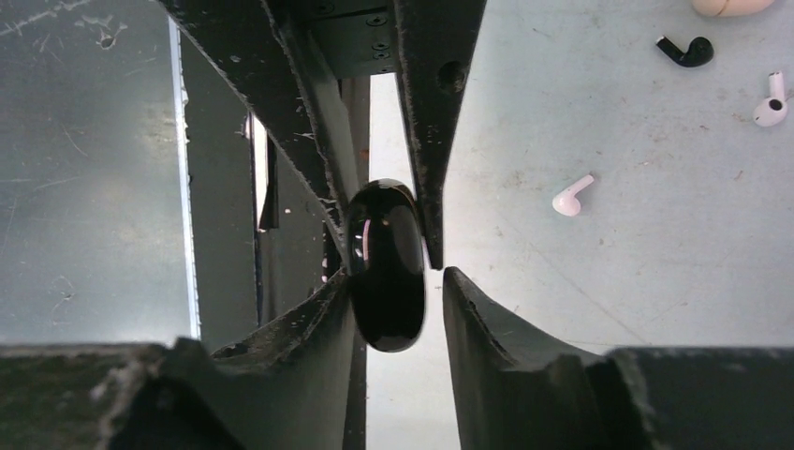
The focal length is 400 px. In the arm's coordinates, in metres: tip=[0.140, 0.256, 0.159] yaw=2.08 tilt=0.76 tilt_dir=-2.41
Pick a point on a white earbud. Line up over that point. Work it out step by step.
White earbud: pixel (566, 203)
Going straight down, the gripper lands at: (398, 273)
Error right in the picture: about 0.083 m
Error up in the picture: about 0.013 m
Picture right, in the arm's axes = (cos(yaw), sin(yaw)) = (cos(2.08), sin(2.08)) = (-0.487, 0.873)
Picture up, in the arm's axes = (-sin(yaw), cos(yaw)) = (-0.873, -0.487)
Move = error right * picture right + error up * picture up = 0.083 * (-0.487, 0.873) + 0.013 * (-0.873, -0.487) = (-0.052, 0.066) m
Goal = tip + move = (0.140, 0.256) + (-0.052, 0.066) = (0.088, 0.322) m
Length of the move = sqrt((-0.052)^2 + 0.066^2) = 0.084 m
Lined up before the move (within 0.02 m)? 0.084 >= 0.02, so no
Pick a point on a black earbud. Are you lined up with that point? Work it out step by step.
Black earbud: pixel (698, 55)
Going straight down, the gripper lands at: (398, 273)
Error right in the picture: about 0.153 m
Error up in the picture: about 0.102 m
Picture right, in the arm's axes = (cos(yaw), sin(yaw)) = (cos(2.08), sin(2.08)) = (-0.487, 0.873)
Picture up, in the arm's axes = (-sin(yaw), cos(yaw)) = (-0.873, -0.487)
Move = error right * picture right + error up * picture up = 0.153 * (-0.487, 0.873) + 0.102 * (-0.873, -0.487) = (-0.164, 0.084) m
Goal = tip + move = (0.140, 0.256) + (-0.164, 0.084) = (-0.024, 0.340) m
Length of the move = sqrt((-0.164)^2 + 0.084^2) = 0.184 m
Lined up (within 0.02 m)? 0.184 >= 0.02, so no
